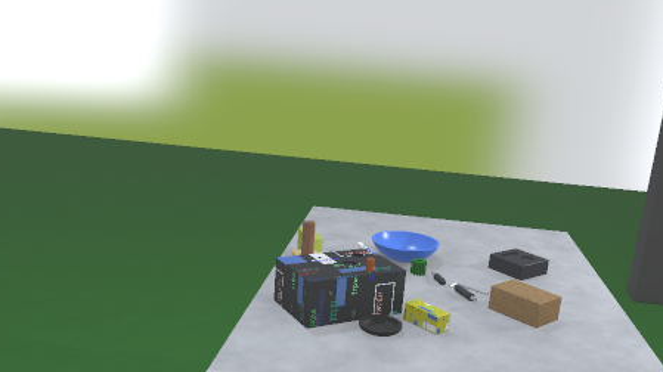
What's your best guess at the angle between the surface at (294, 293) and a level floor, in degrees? 90°
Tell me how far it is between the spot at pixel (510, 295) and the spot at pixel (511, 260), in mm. 181 mm
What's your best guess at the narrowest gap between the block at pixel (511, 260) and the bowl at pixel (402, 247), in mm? 83 mm
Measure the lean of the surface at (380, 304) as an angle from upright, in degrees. 0°
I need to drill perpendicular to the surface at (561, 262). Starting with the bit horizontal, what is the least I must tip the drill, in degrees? 90°
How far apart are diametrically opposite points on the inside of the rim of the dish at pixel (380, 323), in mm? 46 mm
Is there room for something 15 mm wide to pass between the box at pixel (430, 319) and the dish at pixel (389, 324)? Yes
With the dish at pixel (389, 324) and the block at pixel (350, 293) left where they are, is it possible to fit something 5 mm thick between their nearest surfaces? Yes
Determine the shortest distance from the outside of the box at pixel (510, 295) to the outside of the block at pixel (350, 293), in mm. 129 mm
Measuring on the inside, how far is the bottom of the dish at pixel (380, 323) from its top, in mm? 8 mm
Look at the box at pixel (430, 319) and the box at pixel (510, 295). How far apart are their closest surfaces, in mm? 108 mm
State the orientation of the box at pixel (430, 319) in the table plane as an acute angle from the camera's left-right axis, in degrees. 50°
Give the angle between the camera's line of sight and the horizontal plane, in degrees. 12°
